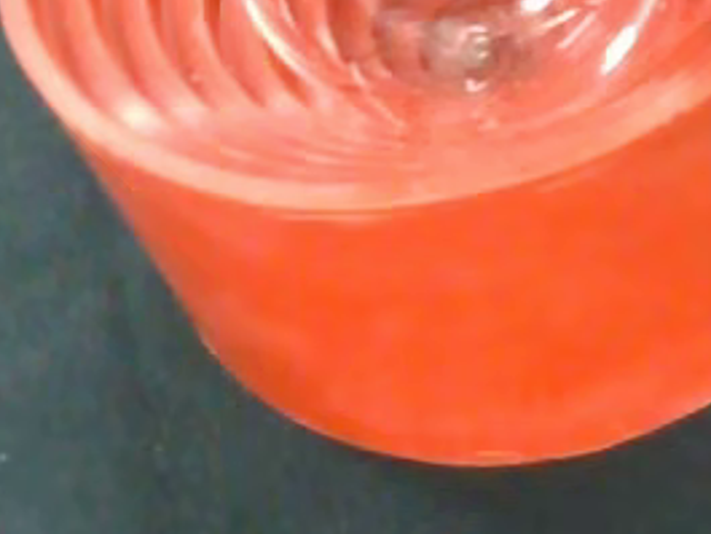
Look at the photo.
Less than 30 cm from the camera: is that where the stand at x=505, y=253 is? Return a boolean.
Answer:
true
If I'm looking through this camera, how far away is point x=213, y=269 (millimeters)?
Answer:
167 mm
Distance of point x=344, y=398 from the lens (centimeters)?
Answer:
17.7 cm
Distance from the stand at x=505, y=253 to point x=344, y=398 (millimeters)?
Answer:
35 mm
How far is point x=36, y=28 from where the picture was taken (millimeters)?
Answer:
168 mm
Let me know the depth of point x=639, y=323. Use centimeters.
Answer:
16.3 cm
